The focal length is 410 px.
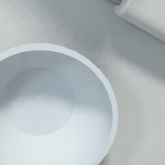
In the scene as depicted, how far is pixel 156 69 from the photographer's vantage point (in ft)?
0.831

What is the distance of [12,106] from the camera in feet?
0.805

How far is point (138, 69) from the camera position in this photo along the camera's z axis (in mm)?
252

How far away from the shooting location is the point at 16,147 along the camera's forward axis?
247 millimetres

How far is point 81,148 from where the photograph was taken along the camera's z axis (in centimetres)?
24.5

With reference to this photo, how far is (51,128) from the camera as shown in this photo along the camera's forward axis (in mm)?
253

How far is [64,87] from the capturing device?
0.806 ft

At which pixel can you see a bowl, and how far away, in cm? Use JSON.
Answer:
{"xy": [40, 116], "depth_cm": 25.0}

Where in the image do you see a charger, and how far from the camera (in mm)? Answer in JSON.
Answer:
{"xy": [159, 3], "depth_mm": 215}
